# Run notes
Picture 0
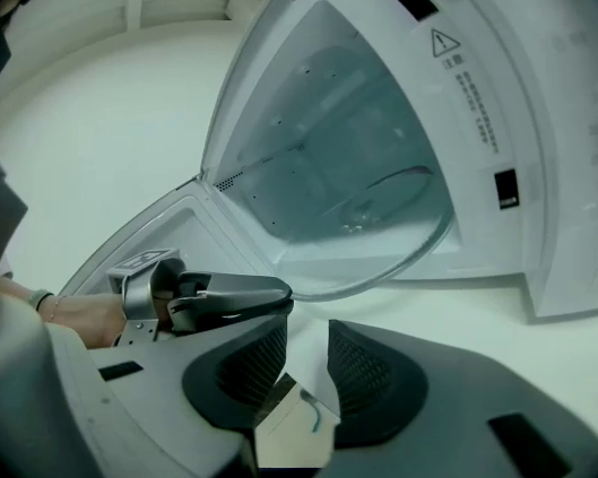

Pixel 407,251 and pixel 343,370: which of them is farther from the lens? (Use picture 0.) pixel 407,251
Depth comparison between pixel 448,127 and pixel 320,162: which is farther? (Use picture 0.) pixel 320,162
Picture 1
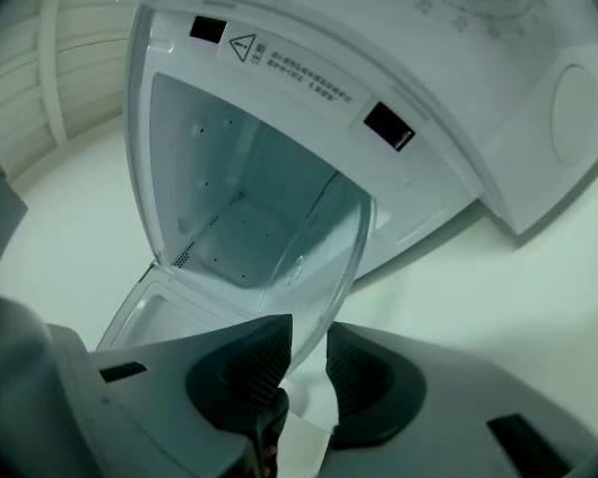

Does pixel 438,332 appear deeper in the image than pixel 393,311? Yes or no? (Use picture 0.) no
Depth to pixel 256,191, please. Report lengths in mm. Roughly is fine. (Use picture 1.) 427 mm
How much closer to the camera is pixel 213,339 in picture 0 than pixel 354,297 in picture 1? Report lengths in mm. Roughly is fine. 97 mm
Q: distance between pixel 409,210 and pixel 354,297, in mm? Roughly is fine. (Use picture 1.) 112 mm
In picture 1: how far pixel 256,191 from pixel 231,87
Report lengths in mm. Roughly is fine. 371 mm
